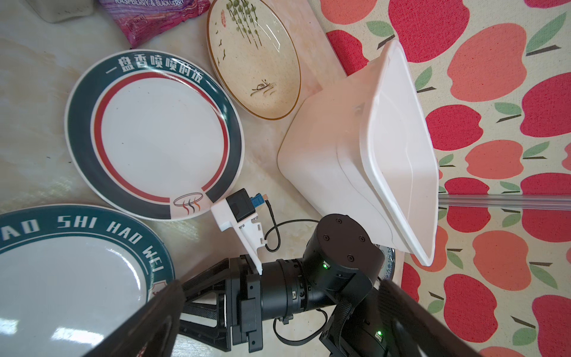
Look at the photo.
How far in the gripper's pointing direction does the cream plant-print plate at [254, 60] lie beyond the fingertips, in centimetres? 31.2 centimetres ahead.
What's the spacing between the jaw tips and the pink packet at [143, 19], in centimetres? roughly 27.2 centimetres
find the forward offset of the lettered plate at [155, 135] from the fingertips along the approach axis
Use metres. 0.160 metres more.
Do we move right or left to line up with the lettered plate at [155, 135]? Left, judging by the image.
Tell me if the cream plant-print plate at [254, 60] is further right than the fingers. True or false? false
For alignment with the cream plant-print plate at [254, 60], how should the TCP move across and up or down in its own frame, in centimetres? Shift 4.5 centimetres left and 9.8 centimetres up.
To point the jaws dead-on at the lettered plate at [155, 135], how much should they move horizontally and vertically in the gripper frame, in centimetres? You'd move 14.4 centimetres left and 2.3 centimetres up.
